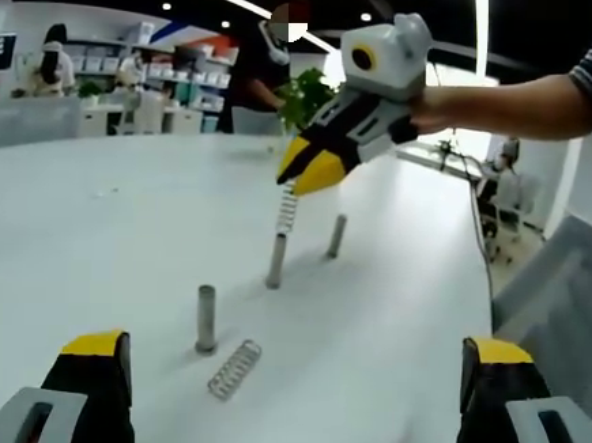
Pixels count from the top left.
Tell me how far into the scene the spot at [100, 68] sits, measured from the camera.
It's 3.3 meters away.
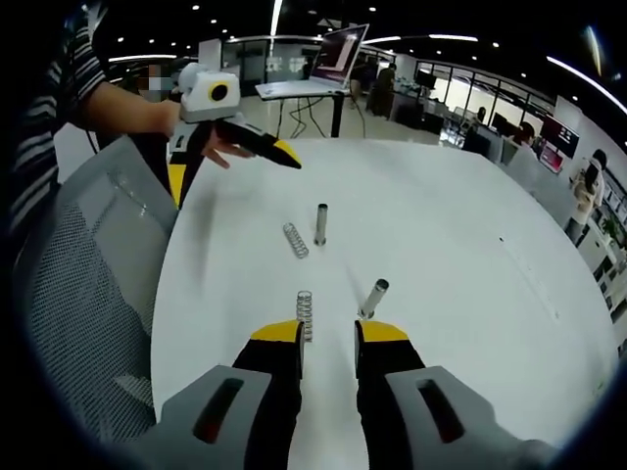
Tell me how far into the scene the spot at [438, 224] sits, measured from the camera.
It's 0.3 meters away.
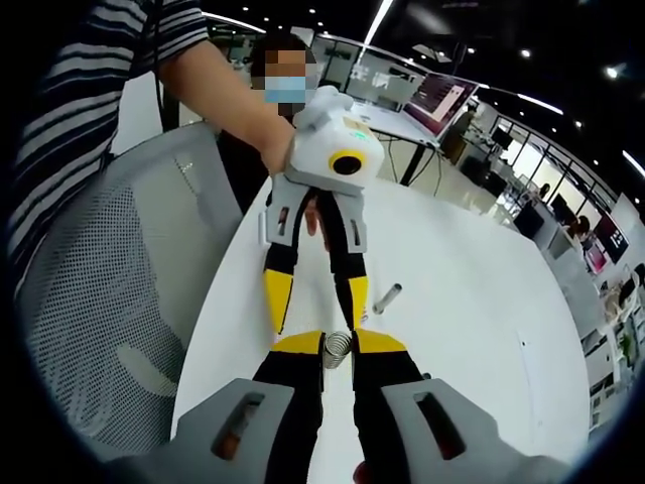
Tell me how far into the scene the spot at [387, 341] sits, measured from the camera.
It's 0.1 meters away.
